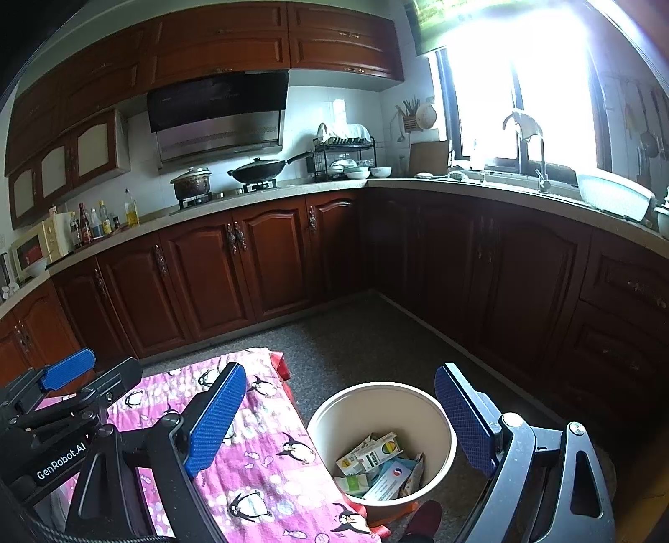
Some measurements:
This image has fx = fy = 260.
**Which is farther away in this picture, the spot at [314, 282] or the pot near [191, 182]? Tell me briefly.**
I think the spot at [314, 282].

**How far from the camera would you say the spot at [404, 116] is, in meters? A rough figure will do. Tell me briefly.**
Somewhere near 1.6 meters.

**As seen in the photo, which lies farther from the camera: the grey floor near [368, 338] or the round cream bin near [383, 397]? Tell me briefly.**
That would be the grey floor.

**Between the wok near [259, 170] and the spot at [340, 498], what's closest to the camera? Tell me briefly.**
The spot at [340, 498], I think.

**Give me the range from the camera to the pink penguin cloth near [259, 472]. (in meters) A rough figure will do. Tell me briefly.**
Depth: 0.3 meters.

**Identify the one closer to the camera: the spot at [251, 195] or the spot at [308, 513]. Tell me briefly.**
It's the spot at [308, 513].

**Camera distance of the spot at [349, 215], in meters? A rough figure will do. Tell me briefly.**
The camera is 1.5 meters from the spot at [349, 215].

